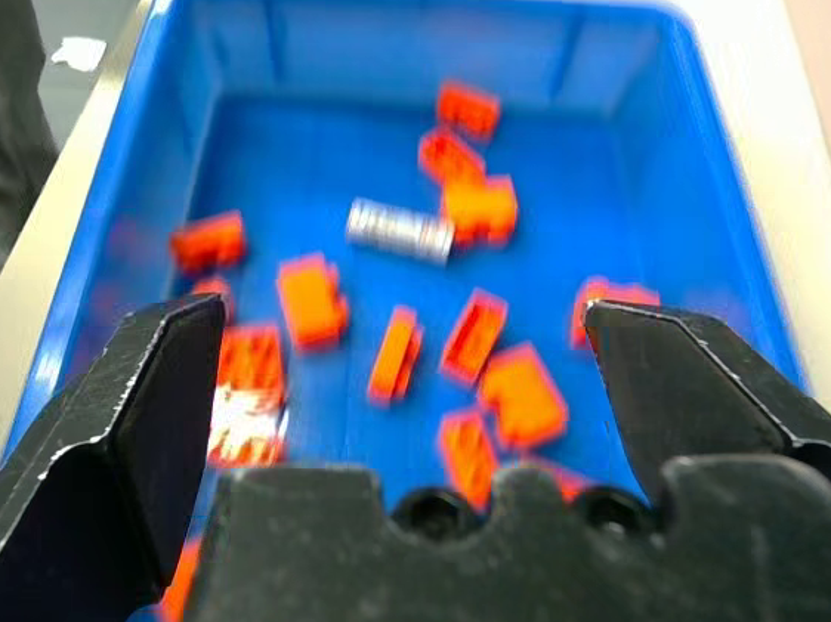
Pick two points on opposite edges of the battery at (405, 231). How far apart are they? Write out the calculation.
Physical span ≈ 4.5 cm
Endpoints: (348, 217), (451, 243)
Apparent span = √((451 - 348)² + (243 - 217)²) = 106 px
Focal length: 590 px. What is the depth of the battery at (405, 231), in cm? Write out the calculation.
Depth = focal length × physical span / apparent span = 590 × 4.5 / 106 = 25.0 cm
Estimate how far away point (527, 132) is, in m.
0.29
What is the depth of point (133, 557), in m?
0.07
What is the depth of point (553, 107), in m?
0.29
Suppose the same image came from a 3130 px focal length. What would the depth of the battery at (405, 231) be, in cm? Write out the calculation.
Depth = focal length × physical span / apparent span = 3130 × 4.5 / 106 = 132.9 cm
